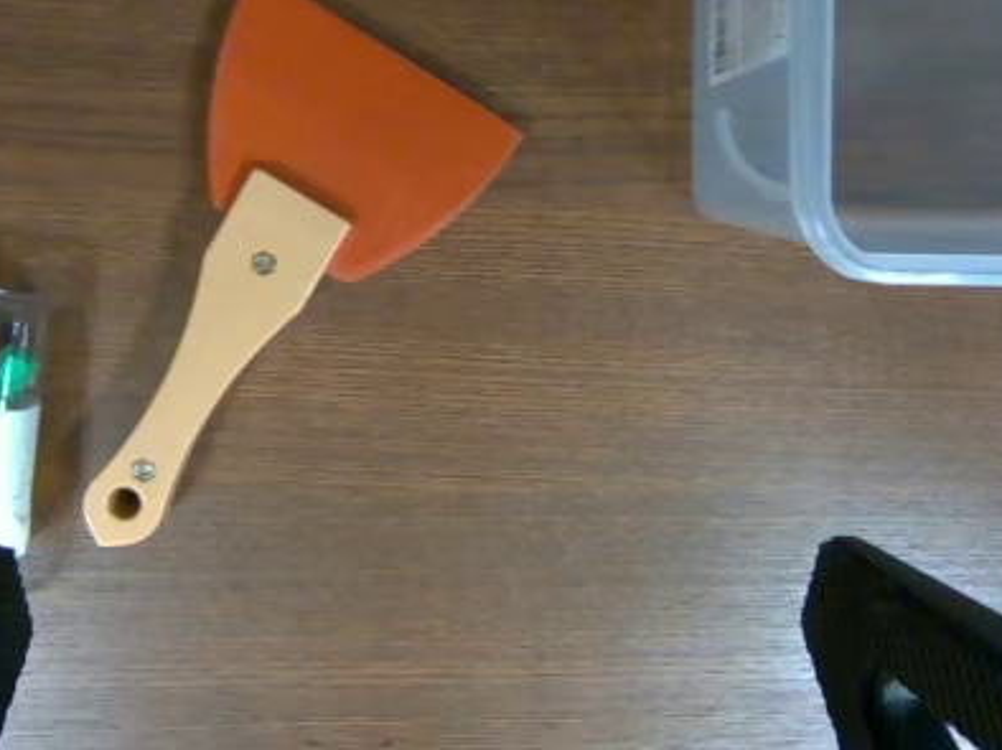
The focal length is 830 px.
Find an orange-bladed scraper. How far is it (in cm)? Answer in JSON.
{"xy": [359, 151], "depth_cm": 25.7}
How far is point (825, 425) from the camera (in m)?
0.28
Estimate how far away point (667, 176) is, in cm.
26.9
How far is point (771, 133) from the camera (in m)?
0.18
